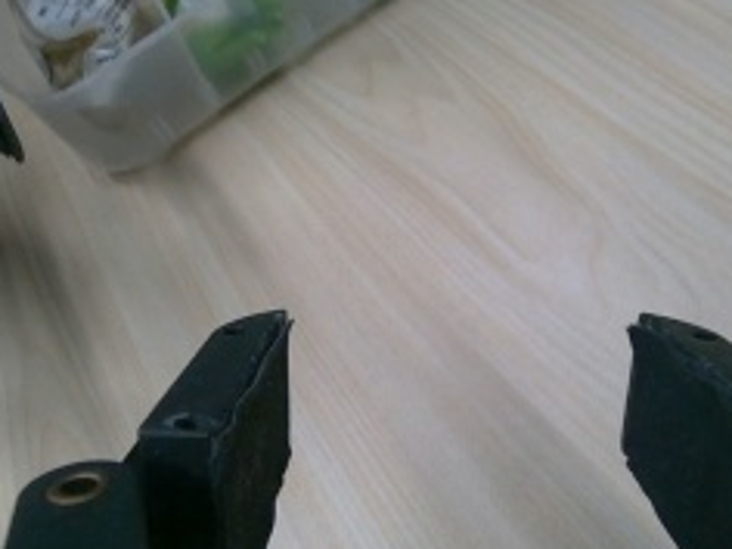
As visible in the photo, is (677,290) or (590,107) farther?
(590,107)

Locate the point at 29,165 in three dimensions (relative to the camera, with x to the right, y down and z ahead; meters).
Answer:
(-0.161, -0.052, 0.332)

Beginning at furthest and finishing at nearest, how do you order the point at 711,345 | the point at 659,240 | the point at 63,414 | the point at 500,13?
the point at 500,13, the point at 63,414, the point at 659,240, the point at 711,345

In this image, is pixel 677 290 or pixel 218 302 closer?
pixel 677 290

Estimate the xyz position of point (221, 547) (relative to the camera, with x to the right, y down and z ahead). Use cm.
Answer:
(-1.5, 2.9, 7.0)

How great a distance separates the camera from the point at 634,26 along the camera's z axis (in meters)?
0.262

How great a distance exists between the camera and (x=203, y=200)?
279mm

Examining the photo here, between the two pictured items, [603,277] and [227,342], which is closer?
[227,342]

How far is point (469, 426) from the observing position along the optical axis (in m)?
0.186

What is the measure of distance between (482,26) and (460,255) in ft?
0.401

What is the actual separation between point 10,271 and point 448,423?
20.4 centimetres

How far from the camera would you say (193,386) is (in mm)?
80

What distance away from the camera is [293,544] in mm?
182

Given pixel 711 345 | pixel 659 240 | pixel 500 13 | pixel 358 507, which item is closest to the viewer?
pixel 711 345

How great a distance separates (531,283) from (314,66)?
16.0 centimetres

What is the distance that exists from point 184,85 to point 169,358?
0.118 meters

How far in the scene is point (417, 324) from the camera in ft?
0.697

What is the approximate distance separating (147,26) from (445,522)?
0.729 feet

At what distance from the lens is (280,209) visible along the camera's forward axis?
0.262 m

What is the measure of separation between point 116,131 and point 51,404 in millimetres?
111

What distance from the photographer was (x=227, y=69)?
0.957 feet

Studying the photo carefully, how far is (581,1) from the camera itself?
11.05 inches

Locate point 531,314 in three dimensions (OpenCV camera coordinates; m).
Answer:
(0.050, 0.012, 0.202)
